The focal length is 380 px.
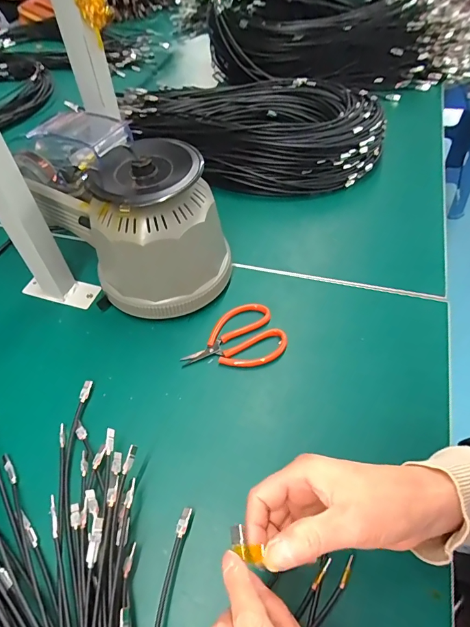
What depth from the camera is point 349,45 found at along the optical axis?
0.798 m

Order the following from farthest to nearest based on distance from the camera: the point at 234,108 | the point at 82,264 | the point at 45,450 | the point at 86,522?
the point at 234,108, the point at 82,264, the point at 45,450, the point at 86,522

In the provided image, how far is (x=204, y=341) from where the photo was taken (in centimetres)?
42.9

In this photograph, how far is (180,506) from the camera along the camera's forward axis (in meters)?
0.321

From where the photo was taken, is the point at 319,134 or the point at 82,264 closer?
the point at 82,264

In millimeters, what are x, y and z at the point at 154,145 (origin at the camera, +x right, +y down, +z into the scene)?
(-87, -178, 428)

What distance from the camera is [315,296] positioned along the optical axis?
470mm

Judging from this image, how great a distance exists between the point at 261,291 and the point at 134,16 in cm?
115.7

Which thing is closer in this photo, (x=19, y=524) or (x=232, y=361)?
(x=19, y=524)

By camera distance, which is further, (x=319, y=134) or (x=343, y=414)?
(x=319, y=134)

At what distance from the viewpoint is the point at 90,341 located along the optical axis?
1.430 feet

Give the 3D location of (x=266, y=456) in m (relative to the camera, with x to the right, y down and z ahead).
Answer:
(0.030, 0.135, 0.350)

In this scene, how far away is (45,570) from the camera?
284 mm

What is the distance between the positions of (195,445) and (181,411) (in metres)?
0.038

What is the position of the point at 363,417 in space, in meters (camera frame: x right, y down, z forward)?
(0.121, 0.100, 0.362)

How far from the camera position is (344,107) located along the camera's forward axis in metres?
0.665

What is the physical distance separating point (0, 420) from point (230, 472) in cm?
23.9

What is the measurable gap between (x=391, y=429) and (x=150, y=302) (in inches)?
10.96

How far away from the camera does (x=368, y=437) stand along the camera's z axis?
1.147 ft

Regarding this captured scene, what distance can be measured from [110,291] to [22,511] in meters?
0.244

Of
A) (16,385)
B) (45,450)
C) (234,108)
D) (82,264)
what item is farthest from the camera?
(234,108)

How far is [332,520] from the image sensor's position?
210 millimetres

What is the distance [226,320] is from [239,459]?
0.525 feet
